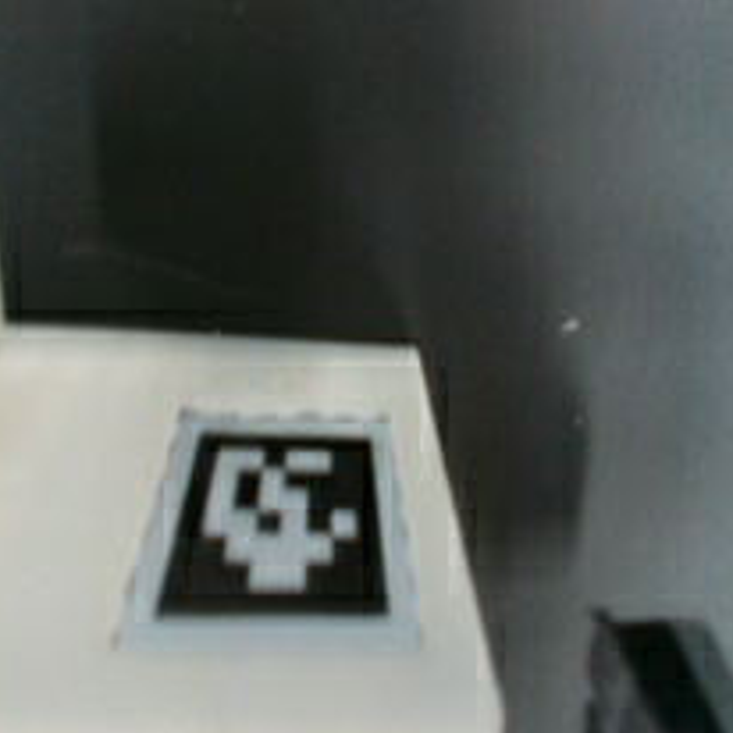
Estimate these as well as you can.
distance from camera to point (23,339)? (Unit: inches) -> 3 inches
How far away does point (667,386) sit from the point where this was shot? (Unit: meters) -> 0.09 meters
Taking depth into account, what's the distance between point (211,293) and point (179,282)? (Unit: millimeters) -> 4 millimeters
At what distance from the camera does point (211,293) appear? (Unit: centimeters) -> 8 centimeters
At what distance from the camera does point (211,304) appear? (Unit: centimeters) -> 8 centimeters
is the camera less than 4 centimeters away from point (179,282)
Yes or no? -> No
